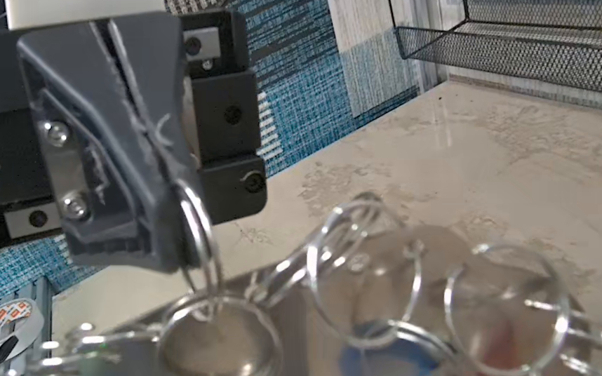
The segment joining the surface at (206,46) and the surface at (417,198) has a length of 451 mm.
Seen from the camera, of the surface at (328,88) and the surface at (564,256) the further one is the surface at (328,88).
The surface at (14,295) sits 661 mm from the camera.
